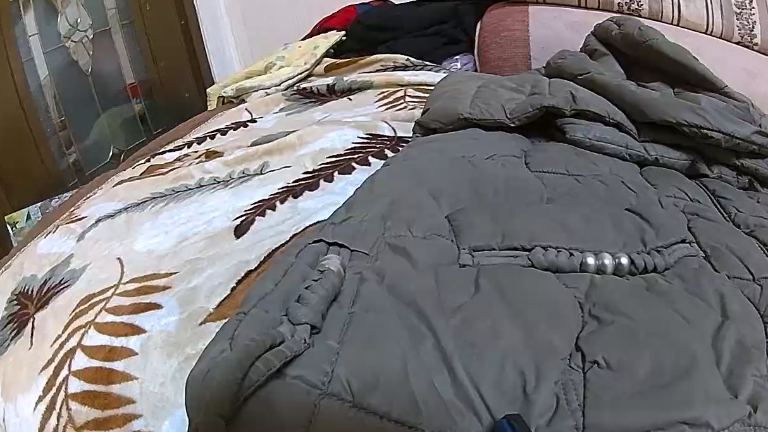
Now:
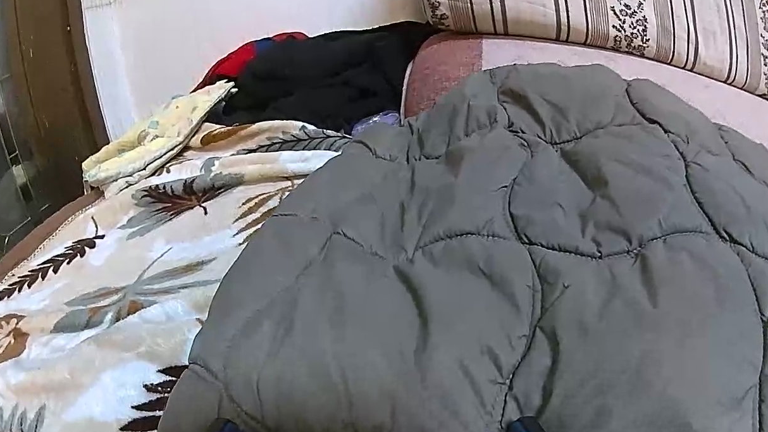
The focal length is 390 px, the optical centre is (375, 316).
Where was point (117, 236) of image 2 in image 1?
[275, 116]
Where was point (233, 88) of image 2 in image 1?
[343, 36]
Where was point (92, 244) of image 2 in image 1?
[252, 121]
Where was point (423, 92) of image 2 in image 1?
[491, 38]
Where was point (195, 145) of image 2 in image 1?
[318, 72]
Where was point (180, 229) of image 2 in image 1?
[333, 107]
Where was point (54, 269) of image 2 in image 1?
[221, 134]
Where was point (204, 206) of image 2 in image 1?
[347, 97]
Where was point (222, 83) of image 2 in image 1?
[334, 32]
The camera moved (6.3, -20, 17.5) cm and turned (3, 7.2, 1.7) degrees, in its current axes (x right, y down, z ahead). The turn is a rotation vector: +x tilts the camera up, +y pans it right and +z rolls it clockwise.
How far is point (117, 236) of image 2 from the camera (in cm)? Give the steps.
Match in image 1: (275, 116)
Lens distortion: too large to triangulate
Depth ≈ 38.3 cm
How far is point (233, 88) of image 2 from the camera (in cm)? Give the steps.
Match in image 1: (343, 36)
Lens distortion: too large to triangulate
Depth ≈ 54.9 cm
